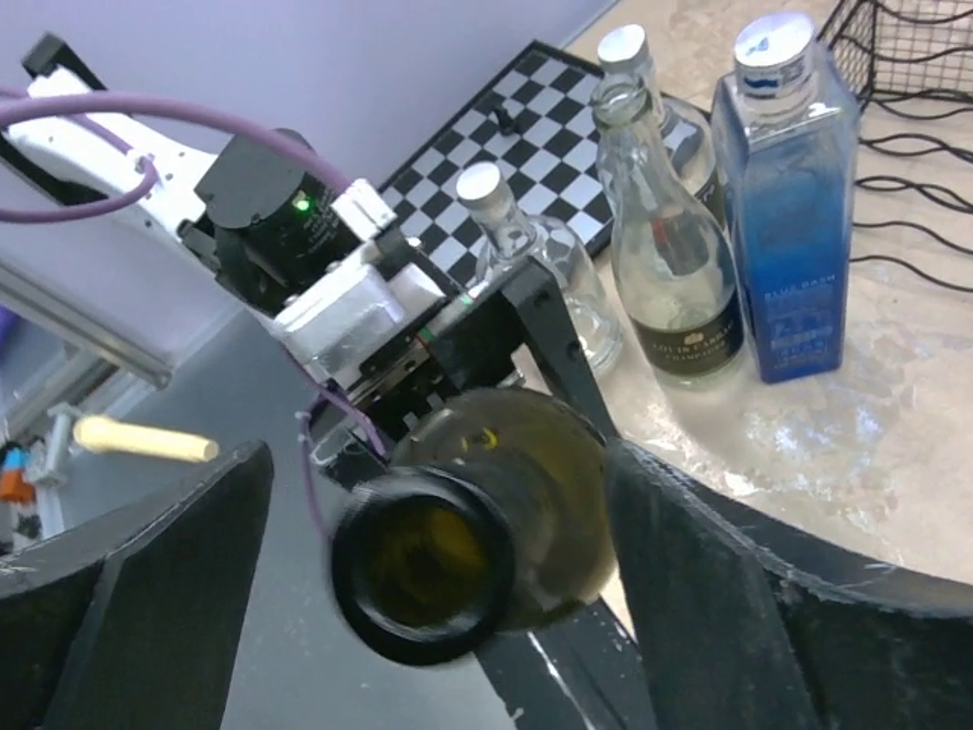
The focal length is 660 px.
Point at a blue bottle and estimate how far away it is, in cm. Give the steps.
Position in the image: (788, 114)
Edge pixels: (725, 197), (852, 197)
Size in the image = 852 - 725 = 127 px
Physical size ≈ 6.4 cm
Distance = focal length × physical size / size in the image = 660 × 6.4 / 127 = 33.3 cm
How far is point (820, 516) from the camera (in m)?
0.481
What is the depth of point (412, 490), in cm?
10.4
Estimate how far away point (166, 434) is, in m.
0.799
